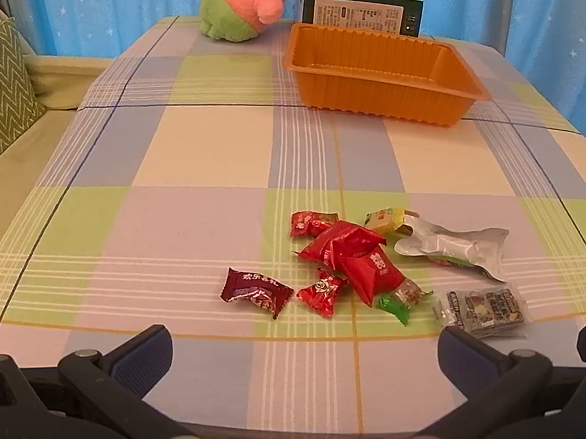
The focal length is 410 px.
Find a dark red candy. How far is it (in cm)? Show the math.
Location: (255, 292)
Opposite edges: (225, 281), (286, 302)
Apparent size = √((286 − 225)² + (302 − 281)²) = 65 px
Physical size ≈ 5.0 cm
Depth = focal length × physical size ÷ apparent size = 410 × 5.0 ÷ 65 = 31.5 cm
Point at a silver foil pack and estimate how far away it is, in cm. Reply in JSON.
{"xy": [454, 245], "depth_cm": 35.0}
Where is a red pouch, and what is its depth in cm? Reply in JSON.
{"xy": [361, 260], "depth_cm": 31.3}
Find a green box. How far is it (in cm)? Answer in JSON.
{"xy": [364, 10], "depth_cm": 60.3}
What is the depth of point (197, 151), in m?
0.450
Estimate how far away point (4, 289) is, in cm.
29.2
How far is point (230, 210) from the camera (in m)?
0.387
